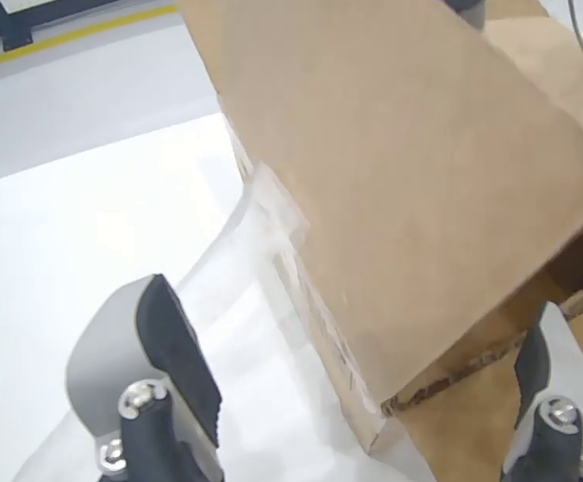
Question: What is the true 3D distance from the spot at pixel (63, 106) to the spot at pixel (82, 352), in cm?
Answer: About 176.0 cm.

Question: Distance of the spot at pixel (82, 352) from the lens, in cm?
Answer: About 8.3 cm.

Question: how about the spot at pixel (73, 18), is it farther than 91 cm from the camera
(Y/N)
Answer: Y.

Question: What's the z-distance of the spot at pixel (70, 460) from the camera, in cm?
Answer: About 29.0 cm.

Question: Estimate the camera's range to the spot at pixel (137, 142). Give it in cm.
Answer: About 51.2 cm.

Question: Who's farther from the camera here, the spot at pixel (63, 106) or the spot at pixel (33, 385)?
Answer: The spot at pixel (63, 106).

